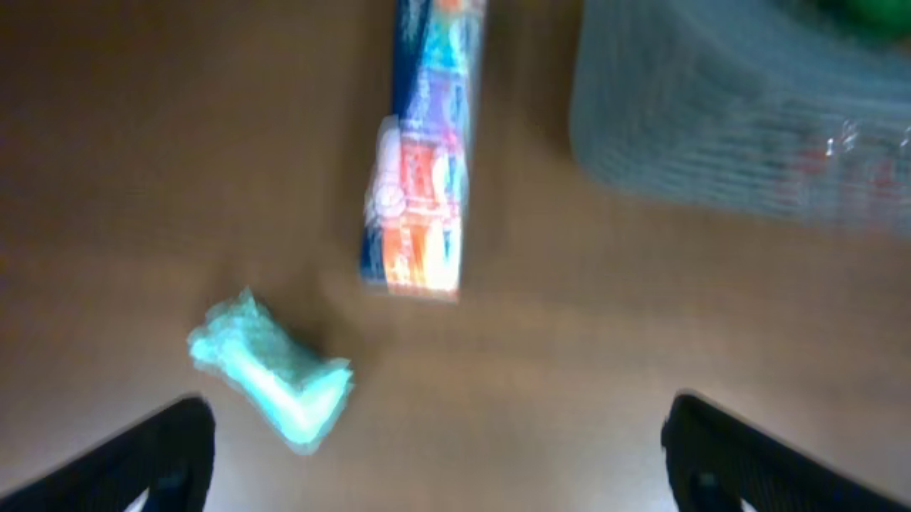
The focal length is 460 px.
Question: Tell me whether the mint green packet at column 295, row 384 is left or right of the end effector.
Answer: left

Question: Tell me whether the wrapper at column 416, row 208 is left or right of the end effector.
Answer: left

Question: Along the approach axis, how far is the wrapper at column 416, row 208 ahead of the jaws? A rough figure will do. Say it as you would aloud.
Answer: twenty-five centimetres

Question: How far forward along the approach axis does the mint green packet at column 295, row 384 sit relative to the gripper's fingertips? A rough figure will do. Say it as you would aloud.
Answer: nineteen centimetres

